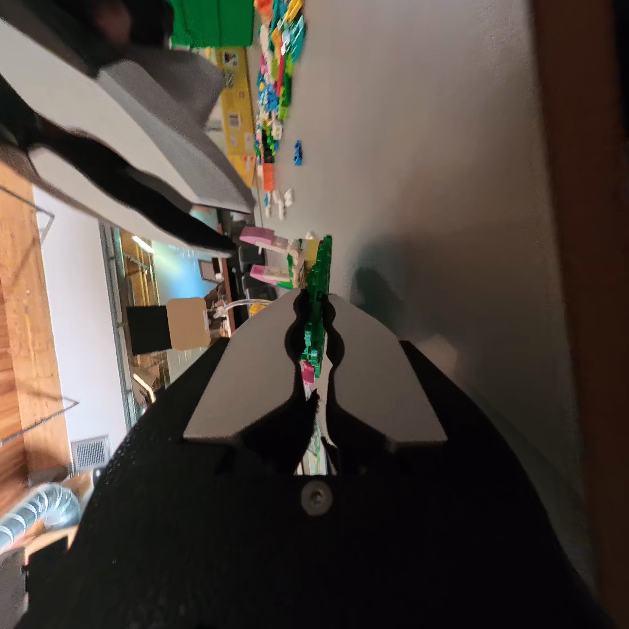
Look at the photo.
Operator: How far does the point at (x=227, y=408) sit from the point at (x=456, y=364) in mm?
Robot: ~83 mm
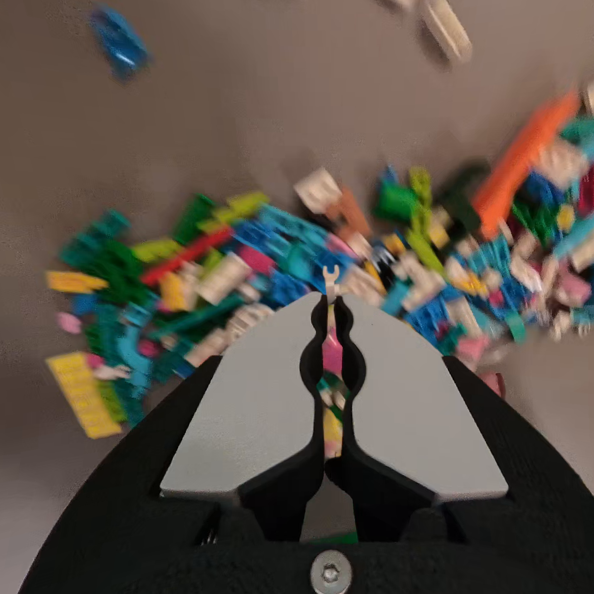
Operator: How far does the point at (x=304, y=109) sit from the point at (x=68, y=297) in mm?
Robot: ~140 mm
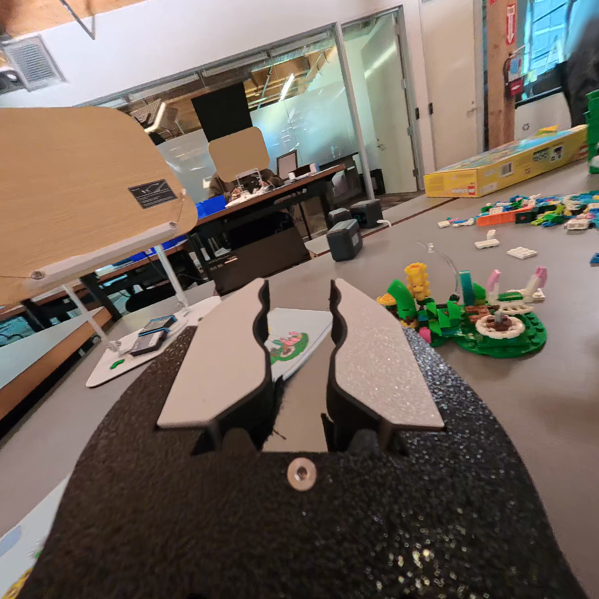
Operator: How far does the point at (x=210, y=47) sit from the point at (x=209, y=41) in mm?
Robot: ~56 mm
